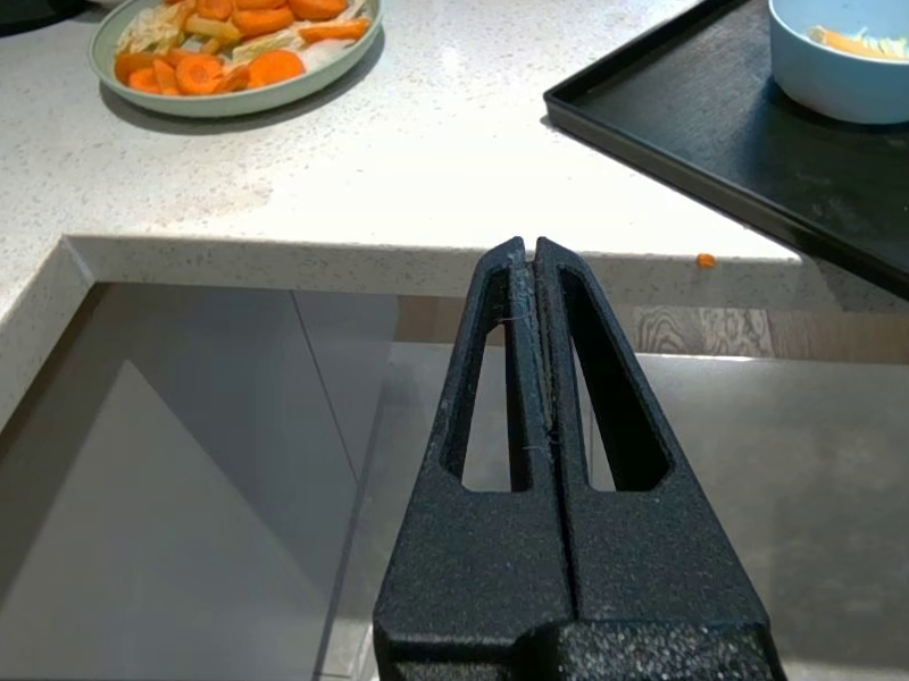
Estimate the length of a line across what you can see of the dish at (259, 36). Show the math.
Real size: about 19.0 cm
Edges: (91, 59), (379, 20)
Size in pixels = sqrt((379 - 91)^2 + (59 - 20)^2) = 291 px
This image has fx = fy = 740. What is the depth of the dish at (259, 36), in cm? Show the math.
Depth = focal length * real size / size in pixels = 740 * 19.0 / 291 = 48.3 cm
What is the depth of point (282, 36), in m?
0.492
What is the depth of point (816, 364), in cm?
127.5
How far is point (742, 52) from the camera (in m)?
0.477
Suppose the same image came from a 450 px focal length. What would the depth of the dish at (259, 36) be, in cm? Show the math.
Depth = focal length * real size / size in pixels = 450 * 19.0 / 291 = 29.4 cm
